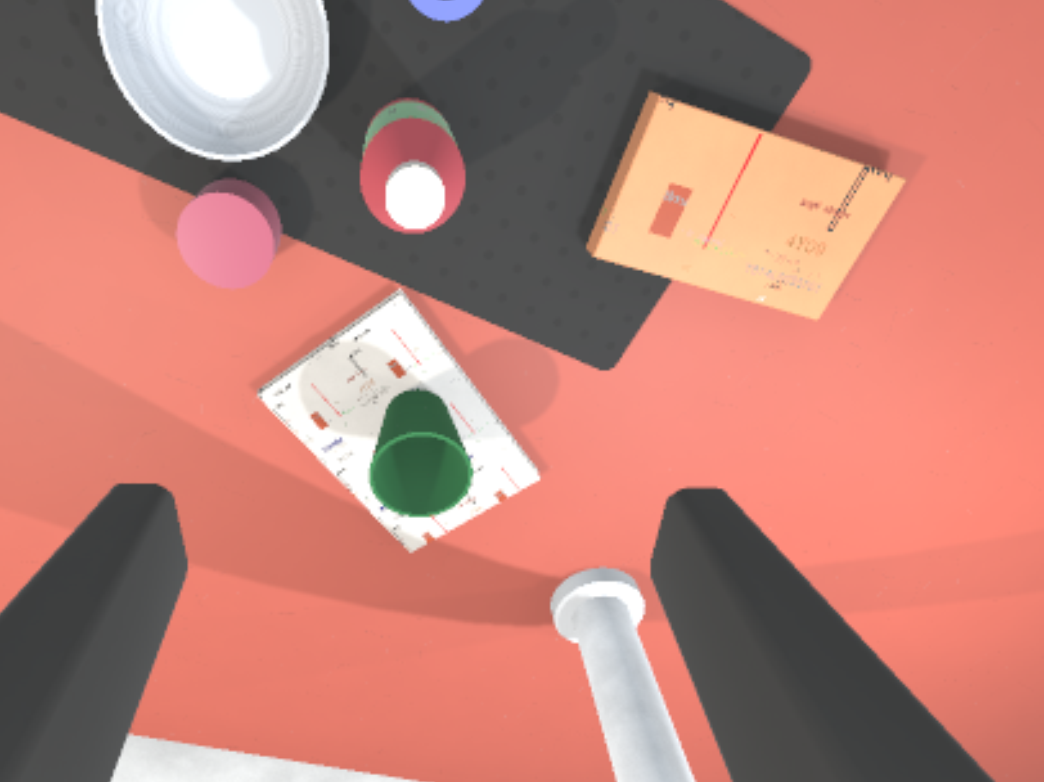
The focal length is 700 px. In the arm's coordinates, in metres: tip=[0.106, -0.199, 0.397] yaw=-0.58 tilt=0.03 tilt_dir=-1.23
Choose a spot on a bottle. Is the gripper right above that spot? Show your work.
Bottle: at (412, 168)
Going straight down, the gripper lands at: (397, 137)
Offset right in the image ≈ 0.007 m
Offset up in the image ≈ -0.007 m
Image right, in the arm's axes = (cos(yaw), sin(yaw)) = (cos(-0.58), sin(-0.58)) = (0.836, -0.548)
Image up, in the arm's axes = (-sin(yaw), cos(yaw)) = (0.548, 0.836)
Move = offset right · image right + offset up · image up = 0.007 · (0.836, -0.548) + (-0.007) · (0.548, 0.836) = (0.002, -0.010) m
New position = tip + move = (0.106, -0.199) + (0.002, -0.010) = (0.108, -0.209) m
Distance to move = √(0.002² + (-0.010)²) = 0.010 m
Lined up (within 0.02 m)? 0.010 < 0.02, so yes
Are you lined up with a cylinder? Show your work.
Cylinder: at (230, 235)
Going straight down, the gripper lands at: (397, 137)
Offset right in the image ≈ -0.106 m
Offset up in the image ≈ -0.070 m
Image right, in the arm's axes = (cos(yaw), sin(yaw)) = (cos(-0.58), sin(-0.58)) = (0.836, -0.548)
Image up, in the arm's axes = (-sin(yaw), cos(yaw)) = (0.548, 0.836)
Move = offset right · image right + offset up · image up = -0.106 · (0.836, -0.548) + (-0.070) · (0.548, 0.836) = (-0.127, 0.000) m
New position = tip + move = (0.106, -0.199) + (-0.127, 0.000) = (-0.021, -0.199) m
Distance to move = √((-0.127)² + 0.000²) = 0.127 m
Lined up (within 0.02 m)? 0.127 ≥ 0.02, so no
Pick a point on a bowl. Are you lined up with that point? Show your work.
Bowl: at (212, 27)
Going straight down, the gripper lands at: (397, 137)
Offset right in the image ≈ -0.109 m
Offset up in the image ≈ 0.042 m
Image right, in the arm's axes = (cos(yaw), sin(yaw)) = (cos(-0.58), sin(-0.58)) = (0.836, -0.548)
Image up, in the arm's axes = (-sin(yaw), cos(yaw)) = (0.548, 0.836)
Move = offset right · image right + offset up · image up = -0.109 · (0.836, -0.548) + 0.042 · (0.548, 0.836) = (-0.068, 0.095) m
New position = tip + move = (0.106, -0.199) + (-0.068, 0.095) = (0.038, -0.104) m
Distance to move = √((-0.068)² + 0.095²) = 0.117 m
Lined up (within 0.02 m)? 0.117 ≥ 0.02, so no
